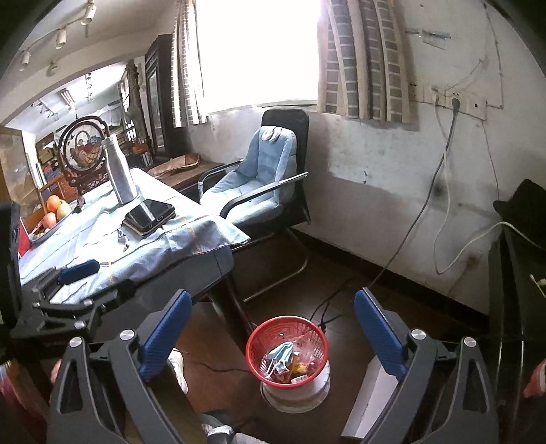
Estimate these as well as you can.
> From the camera's viewpoint, is the spot at (359, 107) closer in than the spot at (342, 306)?
Yes.
> Find the depth of the spot at (273, 154). A rough figure will do.
About 969 millimeters.
> Which one is more distant from the lens: the spot at (246, 311) or the spot at (317, 233)?
The spot at (317, 233) is further away.
